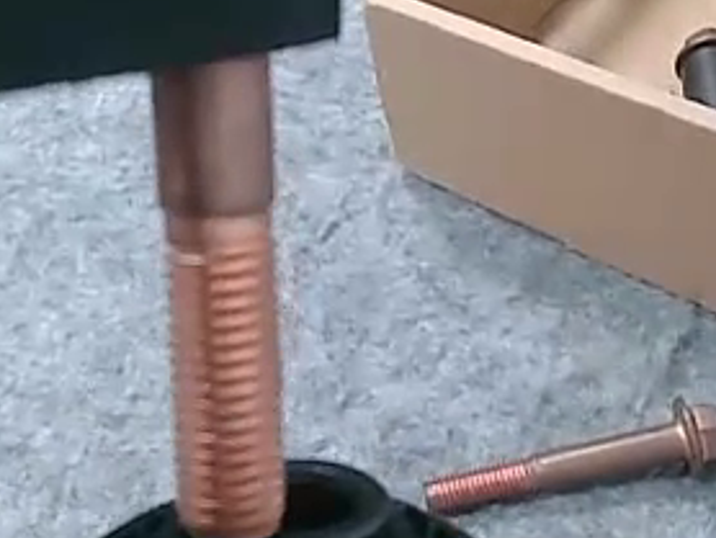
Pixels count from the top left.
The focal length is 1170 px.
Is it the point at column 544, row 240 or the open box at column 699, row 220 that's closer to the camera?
The open box at column 699, row 220
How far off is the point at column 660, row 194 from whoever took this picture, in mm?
Approximately 278 millimeters
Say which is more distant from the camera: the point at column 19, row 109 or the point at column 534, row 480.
The point at column 19, row 109
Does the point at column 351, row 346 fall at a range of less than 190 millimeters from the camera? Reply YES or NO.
NO
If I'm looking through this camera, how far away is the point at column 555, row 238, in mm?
Approximately 322 millimeters
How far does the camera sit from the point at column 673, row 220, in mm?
Approximately 280 millimeters
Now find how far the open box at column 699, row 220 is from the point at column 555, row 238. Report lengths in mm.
Approximately 54 millimeters
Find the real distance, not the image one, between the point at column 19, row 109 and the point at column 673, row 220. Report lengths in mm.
Approximately 233 millimeters
